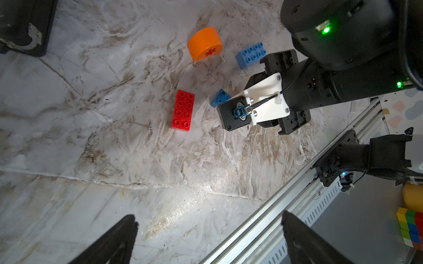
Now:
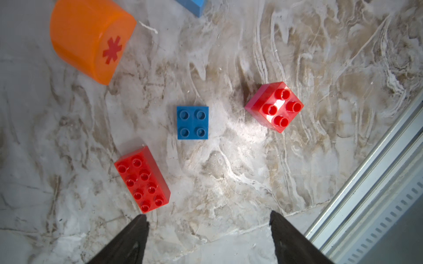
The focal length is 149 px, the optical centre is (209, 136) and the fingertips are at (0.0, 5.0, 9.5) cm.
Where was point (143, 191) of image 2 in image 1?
[182, 113]
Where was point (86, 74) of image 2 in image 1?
[190, 51]
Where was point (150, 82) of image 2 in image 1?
[211, 74]
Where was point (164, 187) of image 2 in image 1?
[189, 122]
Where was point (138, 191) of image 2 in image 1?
[180, 111]
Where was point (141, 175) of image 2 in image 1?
[188, 104]
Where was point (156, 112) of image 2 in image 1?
[206, 87]
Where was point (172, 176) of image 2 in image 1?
[193, 123]
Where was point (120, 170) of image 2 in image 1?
[180, 93]
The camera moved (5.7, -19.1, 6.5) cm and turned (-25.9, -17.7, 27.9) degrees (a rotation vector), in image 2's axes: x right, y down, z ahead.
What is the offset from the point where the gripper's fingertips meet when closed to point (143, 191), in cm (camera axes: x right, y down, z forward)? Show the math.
Match in image 1: (182, 113)
Lens distortion: small
With the camera's turn undone = (182, 113) rotated by (25.9, 17.7, -27.9) degrees = (200, 44)
Parallax in y = 44 - 191 = -147 px
Pixels from centre = 44 - 136 = -92 px
Depth = (focal length * move down - pixels from centre * move ahead) / parallax = (149 * (-19.1) - (-92) * 6.5) / (-147) = (-2845.9 - (-598)) / (-147) = -2247.9 / (-147) = 15.3 cm
Right of the camera ≈ -6.7 cm
Down from the camera ≈ 5.3 cm
Offset = (right, down, depth) - fingertips = (-6.7, 5.3, 15.3) - (0.0, 5.0, 9.5) = (-6.7, 0.3, 5.8) cm
Would closing now pinch that exact spot? no
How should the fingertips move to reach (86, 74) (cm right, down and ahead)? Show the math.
Match in image 1: (190, 51)
Lens distortion: small
With the camera's turn undone = (190, 51) rotated by (25.9, 17.7, -27.9) degrees = (162, -50)
Parallax in y = -50 - 74 = -124 px
Pixels from centre = -50 - 136 = -186 px
Depth = (focal length * move down - pixels from centre * move ahead) / parallax = (149 * (-19.1) - (-186) * 6.5) / (-124) = (-2845.9 - (-1209)) / (-124) = -1636.9 / (-124) = 13.2 cm
Right of the camera ≈ -10.9 cm
Down from the camera ≈ -5.3 cm
Offset = (right, down, depth) - fingertips = (-10.9, -5.3, 13.2) - (0.0, 5.0, 9.5) = (-10.9, -10.3, 3.7) cm
Would closing now pinch that exact spot? no
